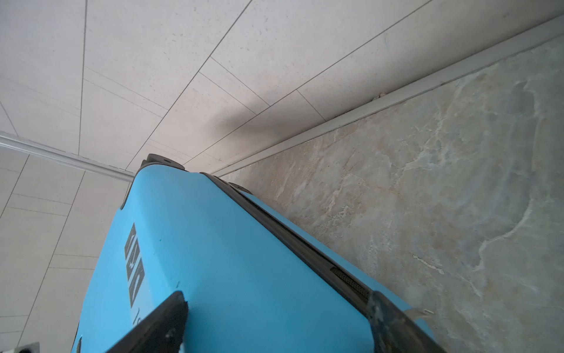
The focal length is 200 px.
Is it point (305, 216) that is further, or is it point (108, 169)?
point (108, 169)

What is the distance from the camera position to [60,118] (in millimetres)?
462

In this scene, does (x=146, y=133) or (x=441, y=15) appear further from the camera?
(x=146, y=133)

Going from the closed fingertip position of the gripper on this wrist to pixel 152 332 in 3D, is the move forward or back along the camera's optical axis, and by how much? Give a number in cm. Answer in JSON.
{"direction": "back", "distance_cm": 2.5}

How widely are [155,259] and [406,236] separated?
0.25 m

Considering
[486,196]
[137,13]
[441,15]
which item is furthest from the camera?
[137,13]

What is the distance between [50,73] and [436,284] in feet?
2.03

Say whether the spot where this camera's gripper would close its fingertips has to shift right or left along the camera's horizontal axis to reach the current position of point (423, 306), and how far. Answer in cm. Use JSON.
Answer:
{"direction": "right", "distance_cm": 15.2}

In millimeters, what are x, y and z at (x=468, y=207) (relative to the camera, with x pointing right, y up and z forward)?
(190, -16, 190)

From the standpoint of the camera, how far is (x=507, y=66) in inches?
7.77

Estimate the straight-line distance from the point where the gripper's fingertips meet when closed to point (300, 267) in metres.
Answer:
0.04

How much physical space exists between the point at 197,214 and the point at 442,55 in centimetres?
32.8

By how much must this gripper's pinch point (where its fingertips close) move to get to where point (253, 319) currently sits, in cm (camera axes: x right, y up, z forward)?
(-0.8, -0.9, 0.3)

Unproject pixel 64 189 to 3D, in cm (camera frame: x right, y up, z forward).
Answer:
(-69.2, 0.5, 65.9)

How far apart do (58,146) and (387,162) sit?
0.88m

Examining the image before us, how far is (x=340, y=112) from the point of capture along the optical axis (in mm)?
348

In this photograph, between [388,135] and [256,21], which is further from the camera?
[388,135]

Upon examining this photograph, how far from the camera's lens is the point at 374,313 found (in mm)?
84

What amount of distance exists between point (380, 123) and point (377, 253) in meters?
0.16

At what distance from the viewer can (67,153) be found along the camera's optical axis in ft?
2.14

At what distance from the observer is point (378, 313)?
0.268 ft

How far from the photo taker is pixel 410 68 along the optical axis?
0.851 feet

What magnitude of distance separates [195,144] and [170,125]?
0.254 ft

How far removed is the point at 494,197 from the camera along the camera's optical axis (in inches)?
7.08

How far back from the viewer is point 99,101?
15.43 inches

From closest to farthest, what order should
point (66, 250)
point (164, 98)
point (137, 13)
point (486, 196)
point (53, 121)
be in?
point (486, 196), point (137, 13), point (164, 98), point (53, 121), point (66, 250)

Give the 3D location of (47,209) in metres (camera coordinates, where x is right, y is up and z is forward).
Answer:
(-0.717, -0.054, 0.632)
